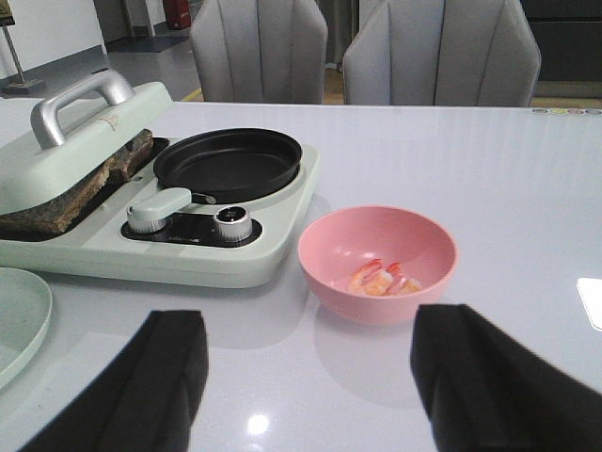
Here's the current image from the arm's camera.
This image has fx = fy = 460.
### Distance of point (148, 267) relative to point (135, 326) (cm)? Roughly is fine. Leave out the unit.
5

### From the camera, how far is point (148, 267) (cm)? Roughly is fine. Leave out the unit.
41

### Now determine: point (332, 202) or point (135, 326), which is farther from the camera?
point (332, 202)

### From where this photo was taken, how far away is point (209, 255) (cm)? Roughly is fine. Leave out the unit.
39

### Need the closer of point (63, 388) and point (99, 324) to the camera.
point (63, 388)

